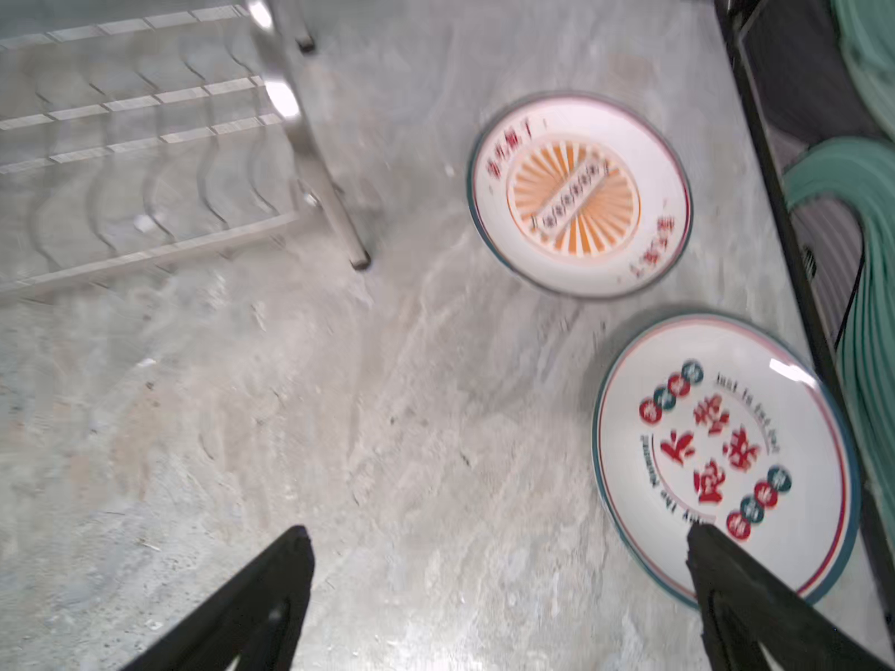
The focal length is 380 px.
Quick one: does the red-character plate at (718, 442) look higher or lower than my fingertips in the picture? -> higher
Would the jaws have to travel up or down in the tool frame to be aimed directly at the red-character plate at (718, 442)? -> down
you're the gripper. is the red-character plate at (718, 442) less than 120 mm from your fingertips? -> nope
